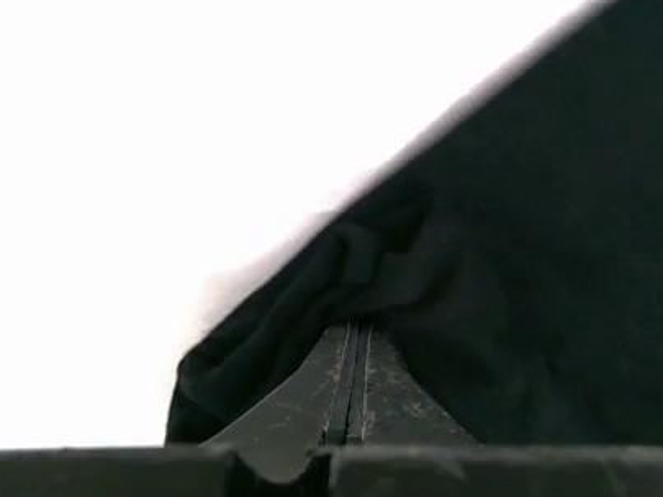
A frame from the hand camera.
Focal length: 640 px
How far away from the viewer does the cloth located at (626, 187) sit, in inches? 6.0 inches.
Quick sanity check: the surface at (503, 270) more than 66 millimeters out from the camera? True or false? true
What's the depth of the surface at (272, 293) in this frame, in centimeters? It's roughly 14.9 centimeters from the lens.
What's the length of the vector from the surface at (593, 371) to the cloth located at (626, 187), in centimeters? About 5.6 centimeters, straight-line.
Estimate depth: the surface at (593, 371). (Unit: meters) Roughly 0.177 meters.
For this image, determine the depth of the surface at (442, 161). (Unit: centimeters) Approximately 14.7 centimeters.
